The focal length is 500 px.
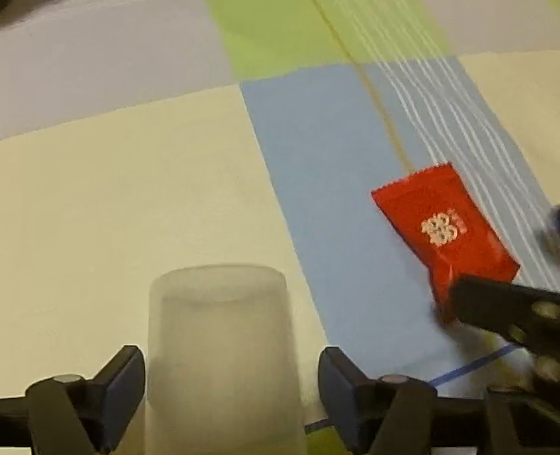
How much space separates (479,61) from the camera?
0.952ft

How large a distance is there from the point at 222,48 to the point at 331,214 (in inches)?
4.64

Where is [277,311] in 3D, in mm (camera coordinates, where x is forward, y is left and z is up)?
(178, 1, -30)

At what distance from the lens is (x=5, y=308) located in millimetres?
174

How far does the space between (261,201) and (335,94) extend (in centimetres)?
8.0

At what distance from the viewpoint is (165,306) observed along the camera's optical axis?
17.5cm

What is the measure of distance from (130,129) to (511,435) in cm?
20.6

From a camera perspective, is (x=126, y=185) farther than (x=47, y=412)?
Yes

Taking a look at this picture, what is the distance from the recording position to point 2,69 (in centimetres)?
23.9

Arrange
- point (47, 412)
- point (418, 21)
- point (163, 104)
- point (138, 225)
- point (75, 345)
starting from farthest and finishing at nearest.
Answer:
1. point (418, 21)
2. point (163, 104)
3. point (138, 225)
4. point (75, 345)
5. point (47, 412)

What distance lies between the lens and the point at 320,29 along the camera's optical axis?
282mm

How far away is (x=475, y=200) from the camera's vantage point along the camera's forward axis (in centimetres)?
23.1

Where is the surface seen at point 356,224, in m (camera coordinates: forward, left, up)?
(0.214, -0.033, 0.001)

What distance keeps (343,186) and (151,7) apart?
0.167 m

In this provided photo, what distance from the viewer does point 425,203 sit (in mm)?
214

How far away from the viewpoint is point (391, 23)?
297 mm

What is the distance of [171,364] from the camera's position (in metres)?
0.159

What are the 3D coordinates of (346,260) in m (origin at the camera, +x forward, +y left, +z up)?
(0.205, -0.028, -0.013)

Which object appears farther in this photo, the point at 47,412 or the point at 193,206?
the point at 193,206

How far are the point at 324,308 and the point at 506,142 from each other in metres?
0.148

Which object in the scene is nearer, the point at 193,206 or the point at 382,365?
the point at 382,365

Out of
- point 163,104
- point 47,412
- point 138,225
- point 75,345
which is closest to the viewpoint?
point 47,412

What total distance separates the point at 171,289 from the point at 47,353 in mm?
54
